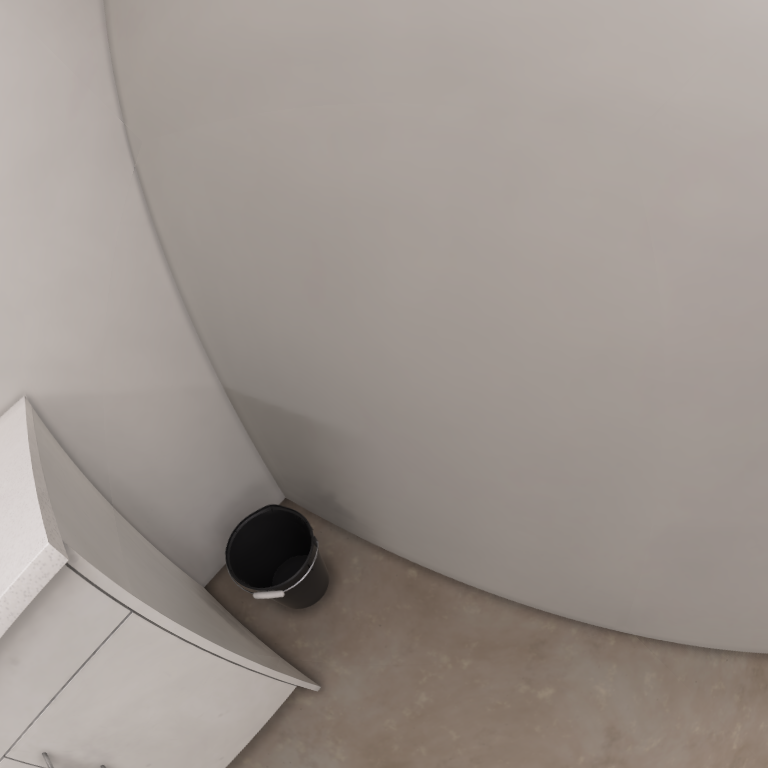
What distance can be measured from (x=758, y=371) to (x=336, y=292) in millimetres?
590

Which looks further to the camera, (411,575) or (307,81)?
(411,575)

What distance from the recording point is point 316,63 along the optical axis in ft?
1.024

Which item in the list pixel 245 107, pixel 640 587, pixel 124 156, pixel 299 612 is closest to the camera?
pixel 245 107

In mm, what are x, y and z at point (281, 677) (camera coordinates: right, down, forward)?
(-231, 660, 591)

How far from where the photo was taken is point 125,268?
69.7 cm

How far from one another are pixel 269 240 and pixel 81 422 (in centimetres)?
66.5

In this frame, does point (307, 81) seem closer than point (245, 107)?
Yes

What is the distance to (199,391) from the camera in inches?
38.03

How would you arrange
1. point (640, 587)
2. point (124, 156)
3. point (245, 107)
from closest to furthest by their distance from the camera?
point (245, 107) → point (640, 587) → point (124, 156)

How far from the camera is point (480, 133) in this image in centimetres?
29.2

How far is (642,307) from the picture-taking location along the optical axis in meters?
0.304

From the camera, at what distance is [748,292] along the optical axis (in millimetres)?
216

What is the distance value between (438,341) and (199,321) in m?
0.697

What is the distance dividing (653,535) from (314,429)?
2.498 ft

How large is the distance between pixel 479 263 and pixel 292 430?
27.34 inches

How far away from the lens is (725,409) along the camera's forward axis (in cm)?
29.1

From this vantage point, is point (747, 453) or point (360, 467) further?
point (360, 467)

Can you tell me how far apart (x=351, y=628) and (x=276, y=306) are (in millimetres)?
923

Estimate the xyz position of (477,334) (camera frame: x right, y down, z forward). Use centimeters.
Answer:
(12.1, -6.4, 44.8)

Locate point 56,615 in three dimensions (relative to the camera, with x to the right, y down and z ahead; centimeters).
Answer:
(-37.1, 26.2, 21.9)

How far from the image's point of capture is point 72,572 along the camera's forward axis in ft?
0.807

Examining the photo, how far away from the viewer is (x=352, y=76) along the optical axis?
1.011 feet
